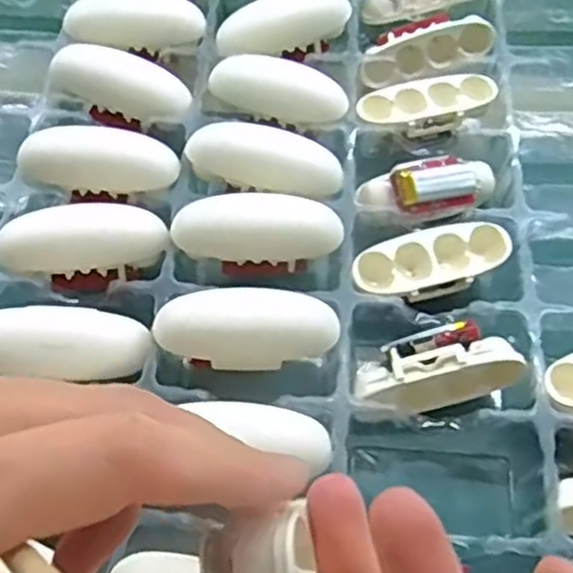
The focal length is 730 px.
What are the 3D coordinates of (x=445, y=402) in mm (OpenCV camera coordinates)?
(61, 44, 279)

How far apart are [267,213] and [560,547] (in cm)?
15.8

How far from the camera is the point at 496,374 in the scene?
27.2 cm

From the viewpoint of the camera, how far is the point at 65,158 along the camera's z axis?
30.8 cm

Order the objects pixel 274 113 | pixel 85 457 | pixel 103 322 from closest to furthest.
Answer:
1. pixel 85 457
2. pixel 103 322
3. pixel 274 113

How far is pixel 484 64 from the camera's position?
13.81 inches

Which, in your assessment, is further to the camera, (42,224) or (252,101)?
(252,101)

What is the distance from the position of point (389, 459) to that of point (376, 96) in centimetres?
16.6

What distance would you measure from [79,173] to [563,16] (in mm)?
257

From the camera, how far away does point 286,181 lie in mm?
307

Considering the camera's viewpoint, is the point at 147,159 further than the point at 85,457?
Yes

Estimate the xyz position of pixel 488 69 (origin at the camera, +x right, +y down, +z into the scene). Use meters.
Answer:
(0.097, -0.105, 0.350)

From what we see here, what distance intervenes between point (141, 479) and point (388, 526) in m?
0.048

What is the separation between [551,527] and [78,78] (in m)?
0.269

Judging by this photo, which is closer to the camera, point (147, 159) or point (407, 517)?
point (407, 517)

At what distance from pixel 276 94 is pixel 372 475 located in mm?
175

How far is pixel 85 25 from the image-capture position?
0.352 m

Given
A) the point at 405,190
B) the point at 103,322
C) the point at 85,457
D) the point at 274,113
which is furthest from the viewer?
the point at 274,113

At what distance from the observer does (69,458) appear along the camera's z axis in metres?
0.123

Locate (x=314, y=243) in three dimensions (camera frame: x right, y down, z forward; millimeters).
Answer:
(11, -18, 295)

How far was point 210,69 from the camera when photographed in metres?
0.344

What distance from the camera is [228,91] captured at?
0.345 m

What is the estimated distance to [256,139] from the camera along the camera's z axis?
308 mm
